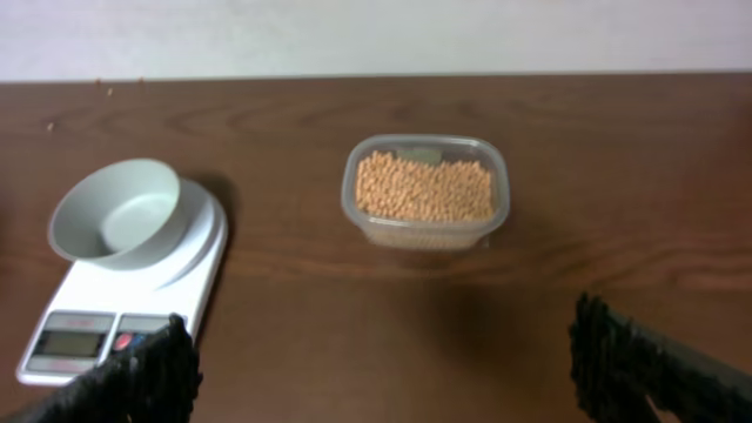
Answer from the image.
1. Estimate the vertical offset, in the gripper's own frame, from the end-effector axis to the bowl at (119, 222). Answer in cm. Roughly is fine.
down: 11 cm
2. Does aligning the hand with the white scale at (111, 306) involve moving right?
no
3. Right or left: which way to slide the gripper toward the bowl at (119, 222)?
left
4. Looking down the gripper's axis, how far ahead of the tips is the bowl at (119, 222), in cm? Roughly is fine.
29 cm
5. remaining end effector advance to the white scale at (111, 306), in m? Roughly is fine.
0.22 m
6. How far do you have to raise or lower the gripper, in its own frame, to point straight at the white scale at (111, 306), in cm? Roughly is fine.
down: 17 cm
